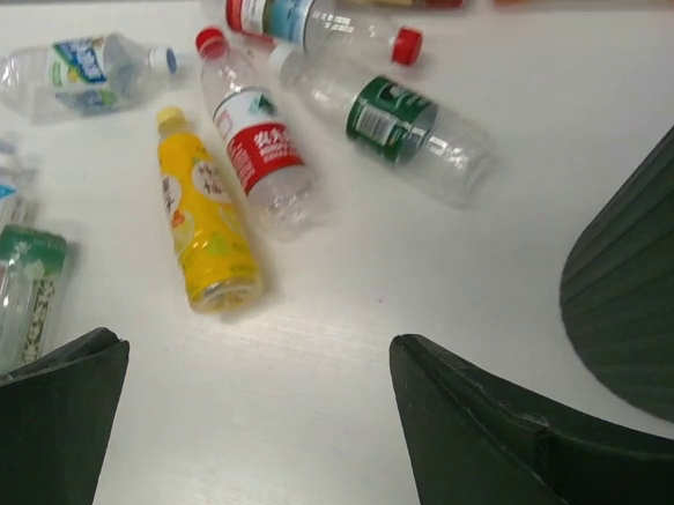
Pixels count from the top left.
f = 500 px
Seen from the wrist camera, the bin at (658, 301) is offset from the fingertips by 19 cm right.
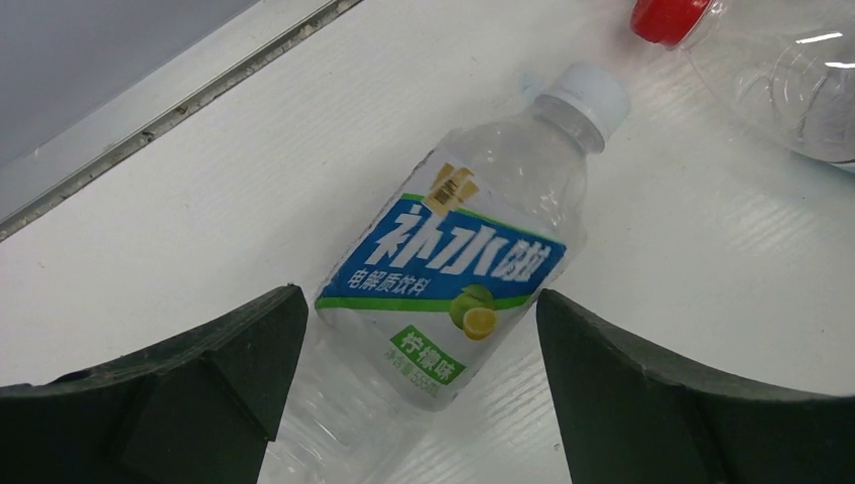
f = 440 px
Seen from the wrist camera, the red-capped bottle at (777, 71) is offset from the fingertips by 17 cm right.
